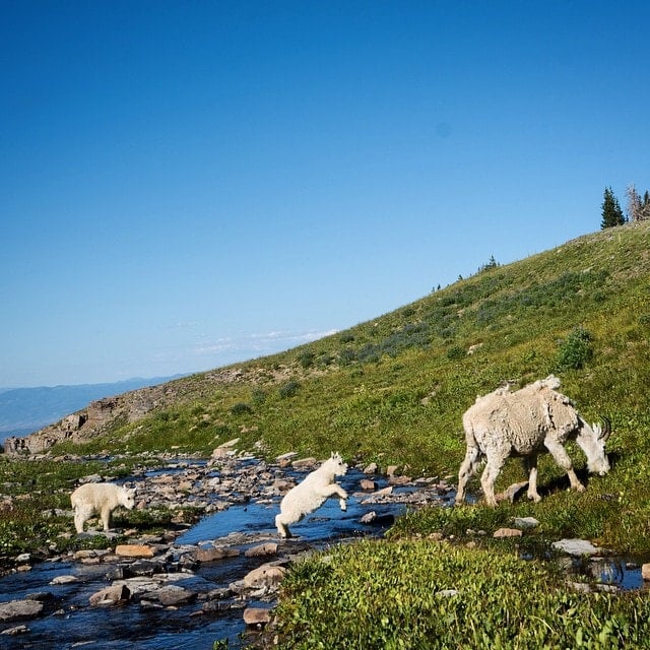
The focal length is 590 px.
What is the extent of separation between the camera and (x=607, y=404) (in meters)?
19.1

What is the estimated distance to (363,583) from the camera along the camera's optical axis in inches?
337

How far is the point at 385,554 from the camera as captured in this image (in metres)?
10.0

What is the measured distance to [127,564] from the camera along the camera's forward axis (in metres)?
12.6

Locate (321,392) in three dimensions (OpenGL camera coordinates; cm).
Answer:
(-25, -476, -4128)

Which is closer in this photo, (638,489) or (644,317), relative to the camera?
(638,489)

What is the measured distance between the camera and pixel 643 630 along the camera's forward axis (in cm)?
573

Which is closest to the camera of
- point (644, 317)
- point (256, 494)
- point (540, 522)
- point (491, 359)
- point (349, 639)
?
point (349, 639)

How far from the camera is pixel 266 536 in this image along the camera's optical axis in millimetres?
14164

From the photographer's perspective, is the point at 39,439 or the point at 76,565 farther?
the point at 39,439

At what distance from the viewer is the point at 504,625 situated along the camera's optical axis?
6578 mm

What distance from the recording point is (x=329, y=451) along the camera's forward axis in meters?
26.8

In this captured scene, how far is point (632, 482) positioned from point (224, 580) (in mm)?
8851

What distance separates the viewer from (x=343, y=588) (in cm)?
850

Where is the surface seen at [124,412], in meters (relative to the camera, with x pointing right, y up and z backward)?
(-19.00, -8.32, -55.53)

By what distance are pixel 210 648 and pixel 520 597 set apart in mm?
4116

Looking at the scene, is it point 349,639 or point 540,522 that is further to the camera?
point 540,522

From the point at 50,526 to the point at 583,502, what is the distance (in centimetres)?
1381

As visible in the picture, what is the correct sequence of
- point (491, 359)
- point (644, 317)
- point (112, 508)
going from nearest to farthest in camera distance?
1. point (112, 508)
2. point (644, 317)
3. point (491, 359)

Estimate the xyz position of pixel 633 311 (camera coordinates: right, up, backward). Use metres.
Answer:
(15.03, 0.67, -28.59)

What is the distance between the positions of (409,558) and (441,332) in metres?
40.1

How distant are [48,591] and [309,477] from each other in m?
6.21

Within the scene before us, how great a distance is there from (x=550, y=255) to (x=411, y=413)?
43.2 m
